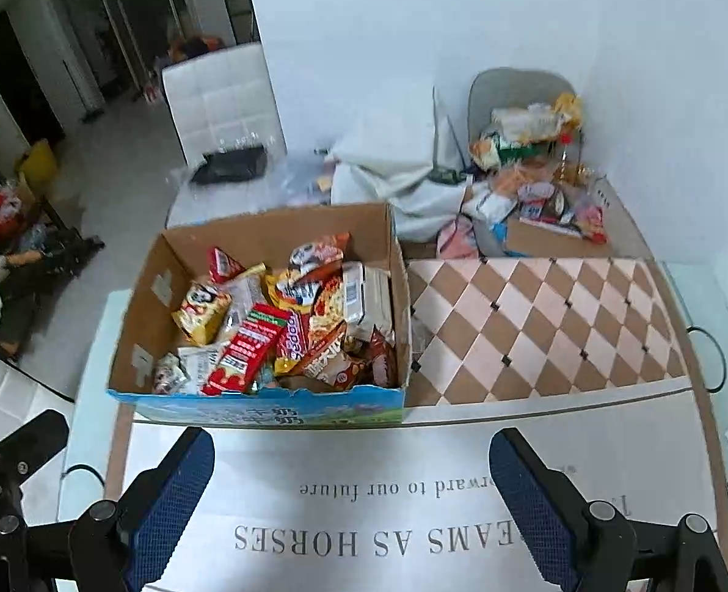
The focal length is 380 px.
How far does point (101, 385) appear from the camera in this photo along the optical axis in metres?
0.52

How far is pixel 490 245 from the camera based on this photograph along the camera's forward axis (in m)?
1.07

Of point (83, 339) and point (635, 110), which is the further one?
point (83, 339)

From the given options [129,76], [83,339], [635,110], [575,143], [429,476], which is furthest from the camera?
[129,76]

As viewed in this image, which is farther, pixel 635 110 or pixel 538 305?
pixel 635 110

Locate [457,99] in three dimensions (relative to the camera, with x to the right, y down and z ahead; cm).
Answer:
(32.1, -67.4, 113.8)

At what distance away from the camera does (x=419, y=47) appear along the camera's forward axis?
101.3 centimetres

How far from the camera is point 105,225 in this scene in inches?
81.28

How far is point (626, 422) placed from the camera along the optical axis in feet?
1.40

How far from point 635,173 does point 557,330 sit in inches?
28.91

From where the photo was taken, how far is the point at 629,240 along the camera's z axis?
90.4cm

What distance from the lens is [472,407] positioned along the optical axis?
0.47m

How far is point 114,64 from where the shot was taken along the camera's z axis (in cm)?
344.4

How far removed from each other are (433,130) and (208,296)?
36.53 inches

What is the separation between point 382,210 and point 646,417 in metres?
0.51

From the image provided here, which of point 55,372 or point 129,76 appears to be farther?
point 129,76

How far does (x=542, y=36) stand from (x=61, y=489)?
165.6 cm

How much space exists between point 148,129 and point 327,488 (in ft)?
11.85

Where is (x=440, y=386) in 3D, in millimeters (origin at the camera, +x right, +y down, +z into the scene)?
(102, 119, 487)

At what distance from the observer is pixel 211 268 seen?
553mm

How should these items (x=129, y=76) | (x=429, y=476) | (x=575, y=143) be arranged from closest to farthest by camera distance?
(x=429, y=476)
(x=575, y=143)
(x=129, y=76)

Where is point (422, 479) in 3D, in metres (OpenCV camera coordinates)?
(0.074, 0.222, 0.416)

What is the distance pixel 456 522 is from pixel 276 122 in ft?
4.70
